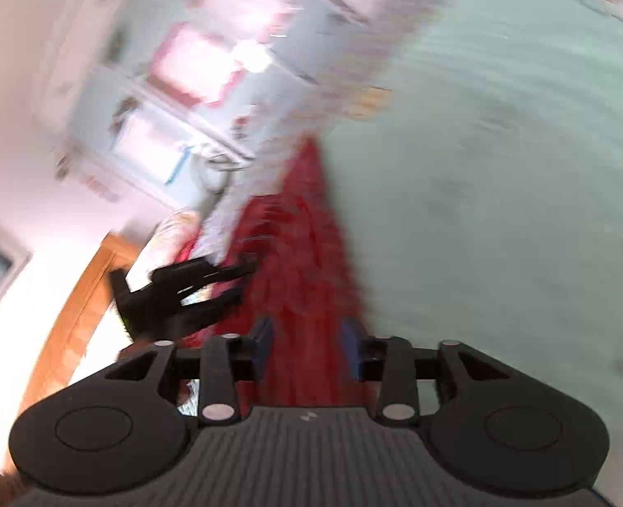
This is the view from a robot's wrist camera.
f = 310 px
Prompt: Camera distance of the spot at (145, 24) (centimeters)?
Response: I'd say 145.5 centimeters.

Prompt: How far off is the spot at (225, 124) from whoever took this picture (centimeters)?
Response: About 203.2 centimeters.

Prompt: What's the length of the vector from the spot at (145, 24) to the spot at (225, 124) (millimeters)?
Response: About 1052 millimeters, straight-line.

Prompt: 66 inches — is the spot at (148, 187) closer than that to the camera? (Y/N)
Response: N

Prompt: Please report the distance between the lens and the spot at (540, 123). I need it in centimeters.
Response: It's 12.5 centimeters away.

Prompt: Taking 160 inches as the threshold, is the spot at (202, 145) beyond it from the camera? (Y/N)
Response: N

